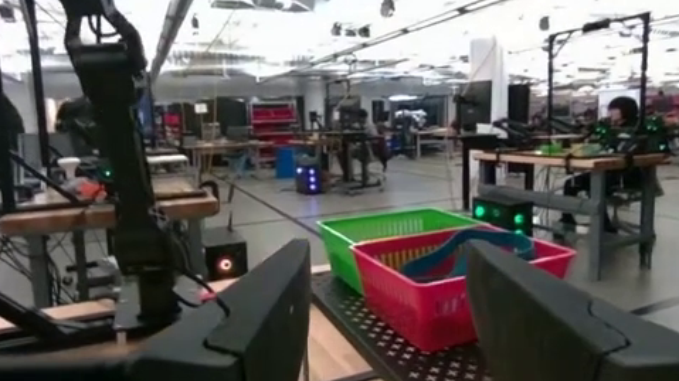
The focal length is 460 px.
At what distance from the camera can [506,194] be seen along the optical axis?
355.6 centimetres

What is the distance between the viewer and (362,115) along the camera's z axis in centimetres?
579.0

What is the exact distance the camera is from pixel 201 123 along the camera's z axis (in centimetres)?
562.8

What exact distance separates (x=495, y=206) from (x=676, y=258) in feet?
4.447

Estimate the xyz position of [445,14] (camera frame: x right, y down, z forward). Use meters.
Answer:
(1.283, -2.118, 5.470)

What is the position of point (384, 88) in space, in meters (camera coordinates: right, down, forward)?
(0.584, -1.308, 5.869)

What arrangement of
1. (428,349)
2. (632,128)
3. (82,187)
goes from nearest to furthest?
(428,349) → (82,187) → (632,128)

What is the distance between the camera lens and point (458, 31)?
557.7cm

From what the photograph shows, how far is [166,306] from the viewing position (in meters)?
0.701

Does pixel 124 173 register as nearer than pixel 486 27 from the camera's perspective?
Yes

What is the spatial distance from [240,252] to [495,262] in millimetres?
2734

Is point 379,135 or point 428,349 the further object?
point 379,135

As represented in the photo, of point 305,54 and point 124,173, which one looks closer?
point 124,173

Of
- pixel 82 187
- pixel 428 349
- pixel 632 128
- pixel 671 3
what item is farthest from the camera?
pixel 671 3

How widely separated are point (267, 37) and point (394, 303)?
226.79 inches

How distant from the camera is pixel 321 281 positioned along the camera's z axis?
489mm

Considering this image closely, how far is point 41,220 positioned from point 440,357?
1781 millimetres

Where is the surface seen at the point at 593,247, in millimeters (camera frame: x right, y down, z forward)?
(1722, 383, 3077)

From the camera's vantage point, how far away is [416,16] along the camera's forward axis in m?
5.611

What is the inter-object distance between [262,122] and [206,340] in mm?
5905

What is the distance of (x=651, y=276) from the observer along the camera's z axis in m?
3.029

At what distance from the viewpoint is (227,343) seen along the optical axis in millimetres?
61

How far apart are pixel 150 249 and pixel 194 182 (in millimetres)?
1705
